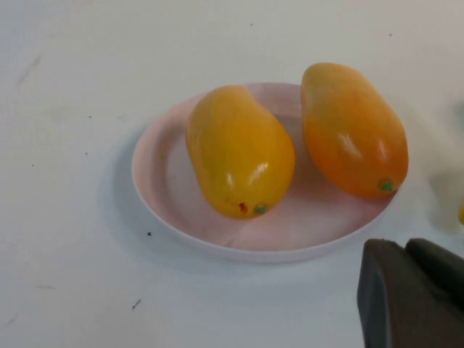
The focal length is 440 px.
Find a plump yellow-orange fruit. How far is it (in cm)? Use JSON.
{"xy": [241, 148], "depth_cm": 24.1}
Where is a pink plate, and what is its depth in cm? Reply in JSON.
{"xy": [316, 217], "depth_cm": 27.9}
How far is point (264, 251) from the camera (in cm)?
26.2
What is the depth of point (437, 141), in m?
0.329
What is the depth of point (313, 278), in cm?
24.6
